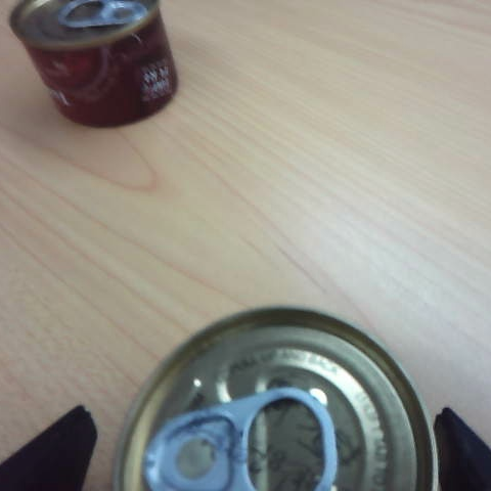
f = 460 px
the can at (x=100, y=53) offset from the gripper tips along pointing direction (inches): 5
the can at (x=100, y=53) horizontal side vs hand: left
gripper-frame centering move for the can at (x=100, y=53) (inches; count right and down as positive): (-3, -2)
